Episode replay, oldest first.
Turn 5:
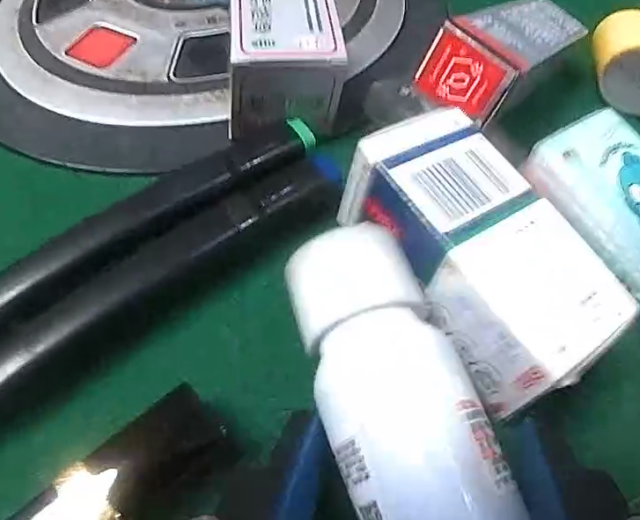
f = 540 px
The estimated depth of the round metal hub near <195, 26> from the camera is 203 millimetres.
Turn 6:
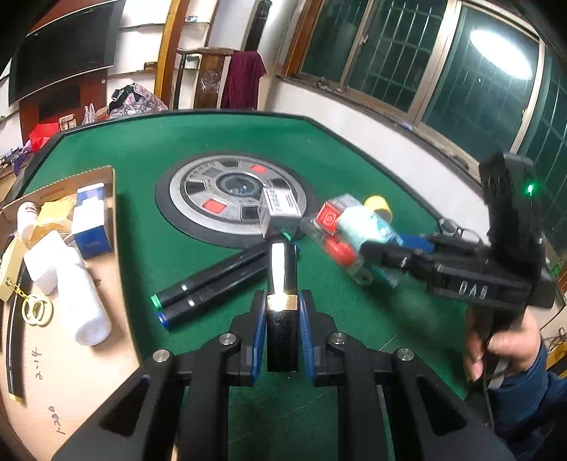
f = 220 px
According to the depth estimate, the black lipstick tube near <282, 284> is 116 millimetres from the camera.
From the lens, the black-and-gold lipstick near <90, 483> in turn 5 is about 104 millimetres away.
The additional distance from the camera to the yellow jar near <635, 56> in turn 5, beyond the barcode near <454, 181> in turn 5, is 60 millimetres.
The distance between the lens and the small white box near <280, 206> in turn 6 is 225 millimetres.
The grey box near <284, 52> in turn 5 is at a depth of 148 millimetres.
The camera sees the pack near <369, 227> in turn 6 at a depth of 179 millimetres.
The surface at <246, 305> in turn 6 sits 174 millimetres from the camera.
